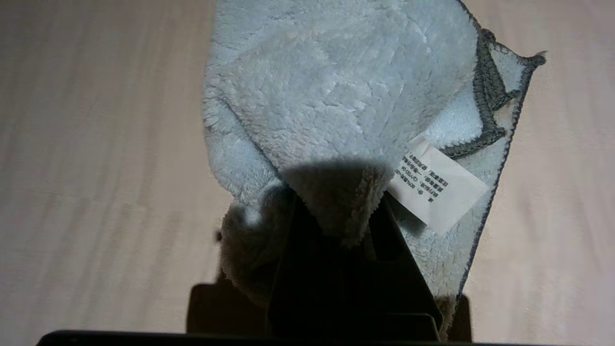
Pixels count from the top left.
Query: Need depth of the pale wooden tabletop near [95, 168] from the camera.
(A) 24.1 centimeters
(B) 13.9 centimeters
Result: B
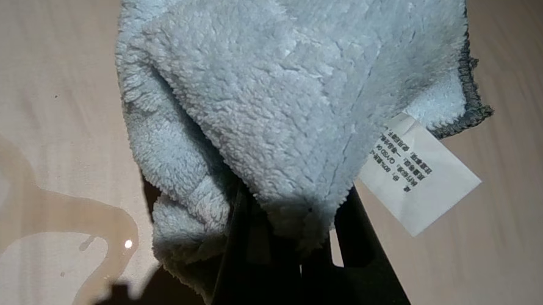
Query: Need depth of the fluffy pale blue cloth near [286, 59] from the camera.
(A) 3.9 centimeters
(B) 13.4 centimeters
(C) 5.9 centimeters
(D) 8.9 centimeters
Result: D
